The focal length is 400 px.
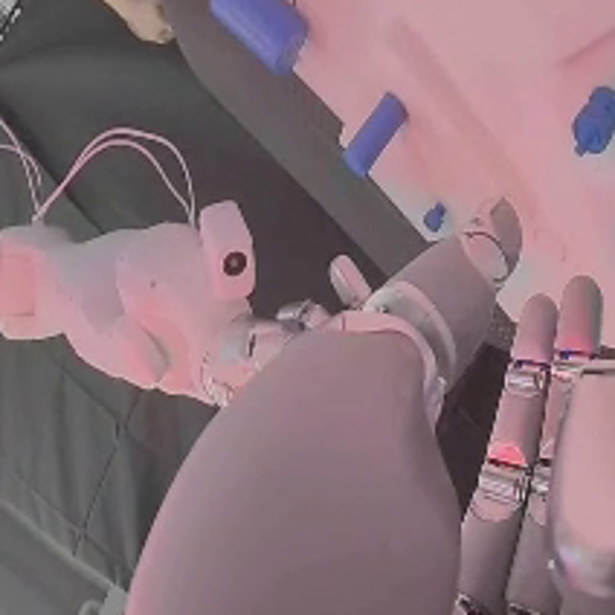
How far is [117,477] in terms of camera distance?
118.1 cm

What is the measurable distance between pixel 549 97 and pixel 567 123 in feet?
0.034

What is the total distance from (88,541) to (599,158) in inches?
59.03

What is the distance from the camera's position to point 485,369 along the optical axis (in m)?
1.070

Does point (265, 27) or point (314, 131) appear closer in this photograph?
point (265, 27)

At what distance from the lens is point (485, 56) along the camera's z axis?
0.445 ft

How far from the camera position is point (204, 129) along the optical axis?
3.761ft

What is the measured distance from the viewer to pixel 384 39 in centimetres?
18.7

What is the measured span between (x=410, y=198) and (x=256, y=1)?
0.158m

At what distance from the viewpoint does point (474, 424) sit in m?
1.007

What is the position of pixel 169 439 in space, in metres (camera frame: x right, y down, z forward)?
(-0.470, 0.330, 1.271)

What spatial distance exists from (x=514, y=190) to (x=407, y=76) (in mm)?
72

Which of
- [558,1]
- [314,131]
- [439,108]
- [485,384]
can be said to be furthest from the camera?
[485,384]

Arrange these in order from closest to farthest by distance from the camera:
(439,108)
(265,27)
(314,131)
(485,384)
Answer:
(439,108)
(265,27)
(314,131)
(485,384)

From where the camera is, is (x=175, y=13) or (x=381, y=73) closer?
(x=381, y=73)

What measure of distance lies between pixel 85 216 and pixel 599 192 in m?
1.357

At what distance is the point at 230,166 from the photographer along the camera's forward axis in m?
1.130

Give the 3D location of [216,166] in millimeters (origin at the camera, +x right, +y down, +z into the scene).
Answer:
(-269, -322, 1132)

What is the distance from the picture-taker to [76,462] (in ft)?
3.938

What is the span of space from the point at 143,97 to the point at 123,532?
107.2 centimetres

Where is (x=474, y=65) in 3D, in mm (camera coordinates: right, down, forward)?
(64, -84, 145)

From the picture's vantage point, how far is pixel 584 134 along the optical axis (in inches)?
3.86

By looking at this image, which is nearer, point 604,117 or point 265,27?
point 604,117
